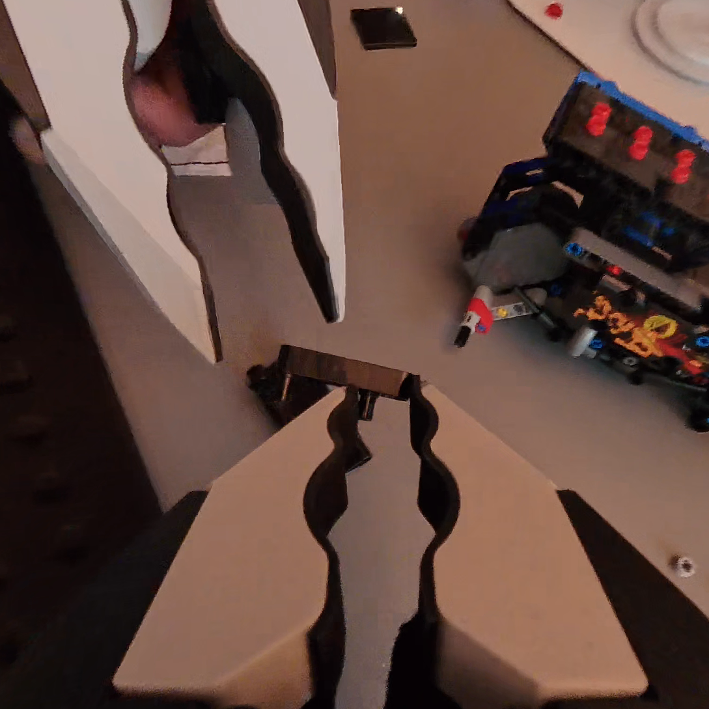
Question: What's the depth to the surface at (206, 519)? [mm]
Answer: 85 millimetres

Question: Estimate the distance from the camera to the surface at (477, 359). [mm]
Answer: 238 millimetres

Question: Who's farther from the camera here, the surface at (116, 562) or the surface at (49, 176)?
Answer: the surface at (49, 176)

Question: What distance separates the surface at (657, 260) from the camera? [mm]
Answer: 196 millimetres

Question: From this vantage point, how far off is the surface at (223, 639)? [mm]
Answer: 64 millimetres

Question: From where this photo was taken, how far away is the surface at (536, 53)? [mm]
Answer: 359 millimetres

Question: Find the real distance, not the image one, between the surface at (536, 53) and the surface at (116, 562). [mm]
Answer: 384 millimetres

